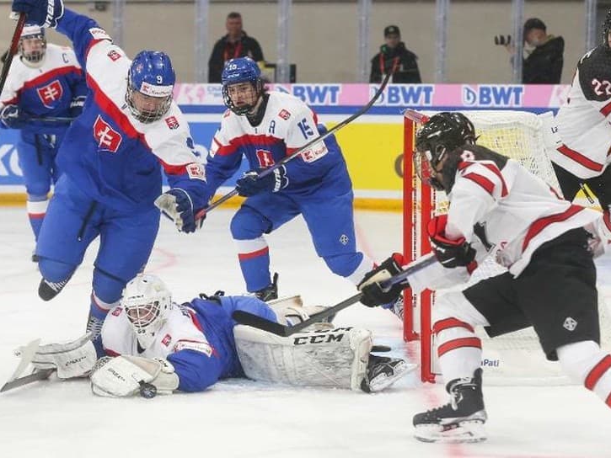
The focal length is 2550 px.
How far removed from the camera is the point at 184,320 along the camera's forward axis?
26.8 feet

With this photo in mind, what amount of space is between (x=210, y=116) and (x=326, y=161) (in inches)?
324

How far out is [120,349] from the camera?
330 inches

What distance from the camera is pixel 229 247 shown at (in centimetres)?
1498

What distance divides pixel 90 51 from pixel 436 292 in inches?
63.7

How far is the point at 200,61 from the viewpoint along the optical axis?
62.5 feet

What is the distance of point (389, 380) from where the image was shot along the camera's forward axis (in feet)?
27.0

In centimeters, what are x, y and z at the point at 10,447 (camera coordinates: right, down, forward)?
(-81, 60, 699)

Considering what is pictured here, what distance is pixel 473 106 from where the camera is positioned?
17.9 metres

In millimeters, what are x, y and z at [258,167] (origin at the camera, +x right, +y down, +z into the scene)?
(-193, -253, 10407)

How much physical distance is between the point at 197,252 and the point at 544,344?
26.8 feet

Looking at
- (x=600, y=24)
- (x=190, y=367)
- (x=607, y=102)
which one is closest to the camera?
(x=190, y=367)

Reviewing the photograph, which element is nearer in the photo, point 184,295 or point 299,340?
point 299,340

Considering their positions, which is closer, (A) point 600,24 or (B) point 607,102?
(B) point 607,102

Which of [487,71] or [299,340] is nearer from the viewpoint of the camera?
[299,340]

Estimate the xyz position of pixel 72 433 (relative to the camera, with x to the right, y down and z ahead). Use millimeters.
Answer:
(-665, 584, 7277)

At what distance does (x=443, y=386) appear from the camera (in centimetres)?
847

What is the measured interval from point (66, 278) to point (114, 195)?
0.47 m

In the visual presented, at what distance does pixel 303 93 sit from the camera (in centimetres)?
1841

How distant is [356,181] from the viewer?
1839cm

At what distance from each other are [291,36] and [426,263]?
1250 centimetres

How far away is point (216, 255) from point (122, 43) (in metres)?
5.01

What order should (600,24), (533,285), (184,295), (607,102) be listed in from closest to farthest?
(533,285), (607,102), (184,295), (600,24)
